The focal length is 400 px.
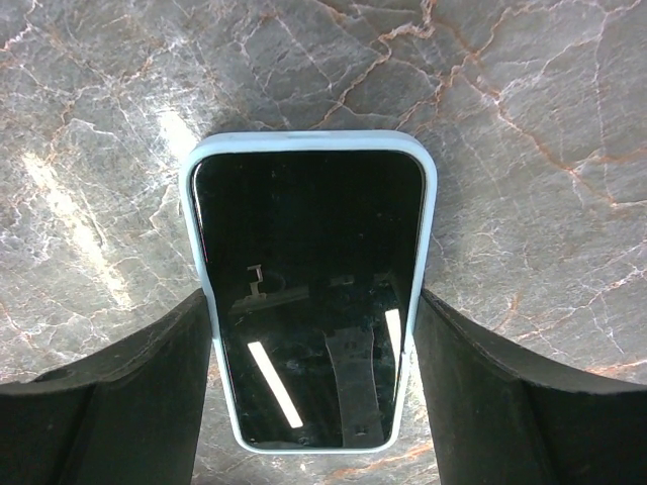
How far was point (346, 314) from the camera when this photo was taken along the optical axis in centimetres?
14.0

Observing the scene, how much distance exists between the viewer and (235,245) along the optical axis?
126 millimetres

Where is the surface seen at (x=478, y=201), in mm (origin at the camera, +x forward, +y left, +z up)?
(130, -52, 14)

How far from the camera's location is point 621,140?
11.8 centimetres

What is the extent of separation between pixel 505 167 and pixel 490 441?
81mm

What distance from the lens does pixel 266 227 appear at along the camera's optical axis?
12.3 centimetres

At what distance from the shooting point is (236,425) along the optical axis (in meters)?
0.169

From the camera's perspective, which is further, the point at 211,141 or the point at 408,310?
the point at 408,310

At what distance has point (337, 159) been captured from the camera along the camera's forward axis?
0.112 meters

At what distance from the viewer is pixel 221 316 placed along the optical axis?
0.458 feet

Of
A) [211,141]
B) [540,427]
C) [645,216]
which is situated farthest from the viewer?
[645,216]

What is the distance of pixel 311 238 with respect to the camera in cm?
12.5

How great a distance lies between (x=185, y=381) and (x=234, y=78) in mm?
86

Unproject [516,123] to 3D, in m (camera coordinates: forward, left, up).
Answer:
(0.116, -0.058, 0.035)

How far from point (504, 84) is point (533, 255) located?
2.44 inches

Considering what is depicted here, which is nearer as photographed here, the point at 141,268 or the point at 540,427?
the point at 540,427

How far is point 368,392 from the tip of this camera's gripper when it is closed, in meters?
0.046

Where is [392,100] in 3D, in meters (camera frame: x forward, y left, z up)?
(0.114, -0.020, 0.041)

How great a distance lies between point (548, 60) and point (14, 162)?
0.164 m

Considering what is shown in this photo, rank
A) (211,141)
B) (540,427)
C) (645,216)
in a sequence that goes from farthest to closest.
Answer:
(645,216) > (211,141) > (540,427)

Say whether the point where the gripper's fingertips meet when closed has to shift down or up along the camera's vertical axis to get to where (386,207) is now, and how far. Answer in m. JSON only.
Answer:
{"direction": "up", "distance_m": 0.032}

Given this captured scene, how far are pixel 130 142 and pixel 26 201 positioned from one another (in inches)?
1.83

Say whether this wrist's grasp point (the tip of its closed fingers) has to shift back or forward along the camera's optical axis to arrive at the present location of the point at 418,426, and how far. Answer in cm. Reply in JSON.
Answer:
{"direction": "forward", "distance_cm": 4.5}

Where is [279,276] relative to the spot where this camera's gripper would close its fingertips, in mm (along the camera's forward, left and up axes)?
(-17, 12, 10)

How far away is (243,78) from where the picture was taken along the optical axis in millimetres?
111

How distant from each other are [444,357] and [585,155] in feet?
0.251
